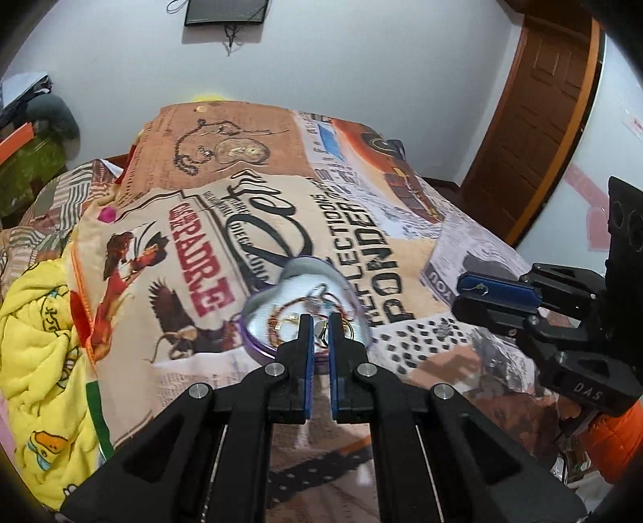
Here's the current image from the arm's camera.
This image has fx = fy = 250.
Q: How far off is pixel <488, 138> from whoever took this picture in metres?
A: 1.589m
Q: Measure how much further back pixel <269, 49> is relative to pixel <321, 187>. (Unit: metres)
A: 0.510m
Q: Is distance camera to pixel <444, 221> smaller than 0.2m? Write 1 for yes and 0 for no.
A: 0
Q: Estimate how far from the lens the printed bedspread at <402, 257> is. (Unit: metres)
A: 0.292m
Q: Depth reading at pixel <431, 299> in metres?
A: 0.280m
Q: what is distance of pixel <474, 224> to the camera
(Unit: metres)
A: 0.473m
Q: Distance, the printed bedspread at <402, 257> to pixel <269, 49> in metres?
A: 1.313m
